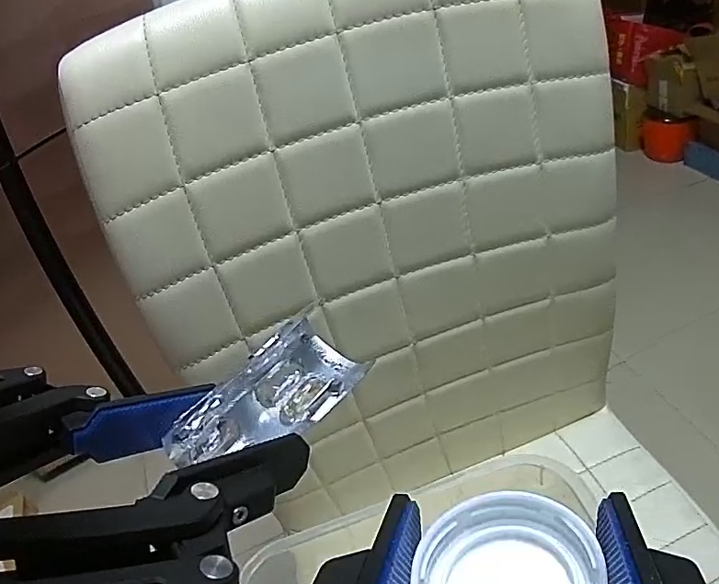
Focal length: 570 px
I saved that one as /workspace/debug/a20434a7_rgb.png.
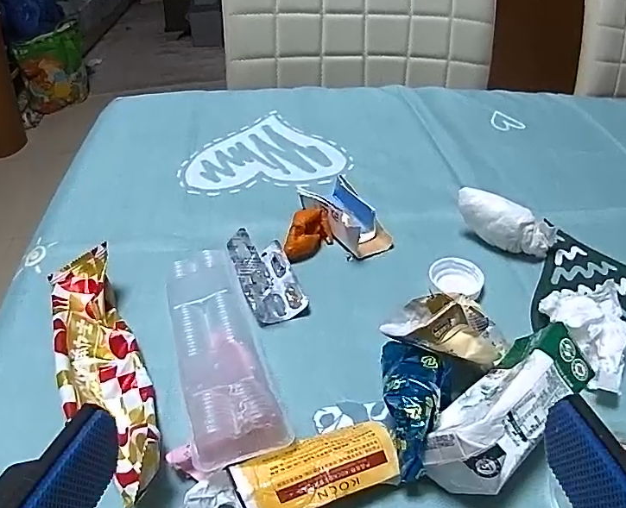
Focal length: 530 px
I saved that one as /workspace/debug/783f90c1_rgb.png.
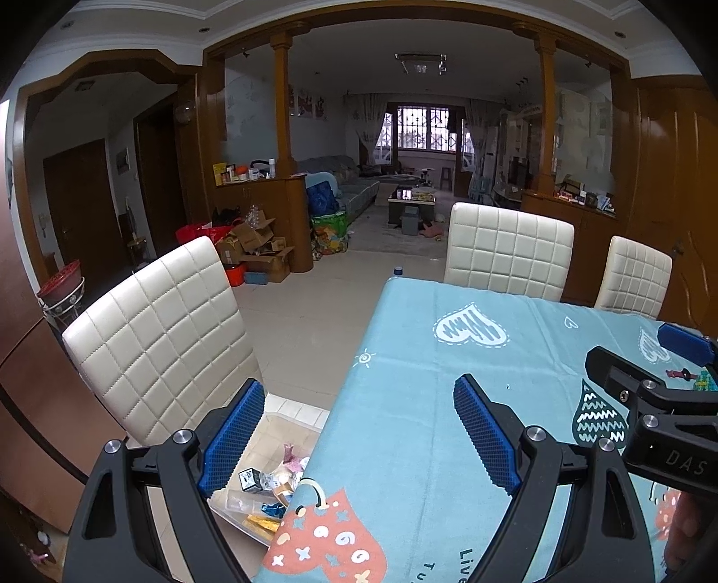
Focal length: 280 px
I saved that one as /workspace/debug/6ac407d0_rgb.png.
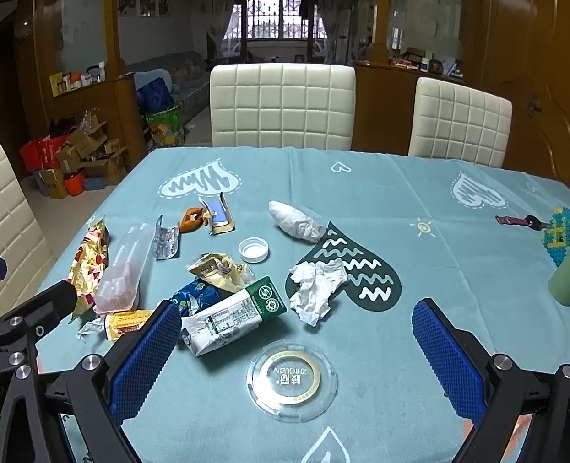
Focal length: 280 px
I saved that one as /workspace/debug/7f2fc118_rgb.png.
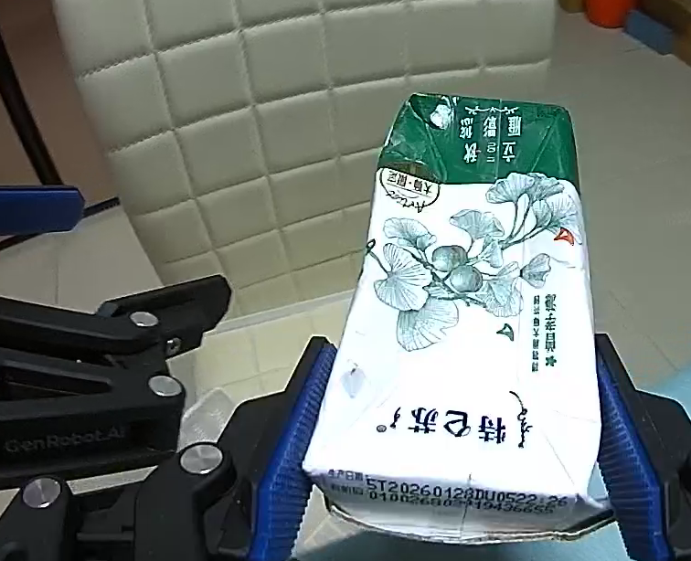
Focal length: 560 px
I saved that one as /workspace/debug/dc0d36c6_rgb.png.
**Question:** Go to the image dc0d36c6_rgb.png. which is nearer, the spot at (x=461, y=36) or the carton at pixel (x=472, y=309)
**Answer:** carton at pixel (x=472, y=309)

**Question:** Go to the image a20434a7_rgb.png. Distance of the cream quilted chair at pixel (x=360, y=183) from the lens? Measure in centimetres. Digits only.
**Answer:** 40.3

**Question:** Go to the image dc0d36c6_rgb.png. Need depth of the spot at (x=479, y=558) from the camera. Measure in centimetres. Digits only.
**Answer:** 15.9

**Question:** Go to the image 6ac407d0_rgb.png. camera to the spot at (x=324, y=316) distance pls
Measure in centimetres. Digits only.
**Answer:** 190.4

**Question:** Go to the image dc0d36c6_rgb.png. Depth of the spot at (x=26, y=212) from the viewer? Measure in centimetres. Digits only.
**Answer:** 19.1

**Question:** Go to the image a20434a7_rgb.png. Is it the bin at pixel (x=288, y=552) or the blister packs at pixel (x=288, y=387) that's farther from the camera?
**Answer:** bin

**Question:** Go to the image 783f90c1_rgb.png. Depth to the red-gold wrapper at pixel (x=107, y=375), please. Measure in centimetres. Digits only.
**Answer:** 30.7

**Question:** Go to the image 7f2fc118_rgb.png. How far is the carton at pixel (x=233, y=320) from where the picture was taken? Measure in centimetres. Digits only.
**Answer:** 25.3

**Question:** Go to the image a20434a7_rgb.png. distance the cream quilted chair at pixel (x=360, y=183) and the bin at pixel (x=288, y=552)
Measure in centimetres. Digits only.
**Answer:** 26.8

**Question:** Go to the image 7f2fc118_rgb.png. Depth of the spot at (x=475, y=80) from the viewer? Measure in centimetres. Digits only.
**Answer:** 150.3

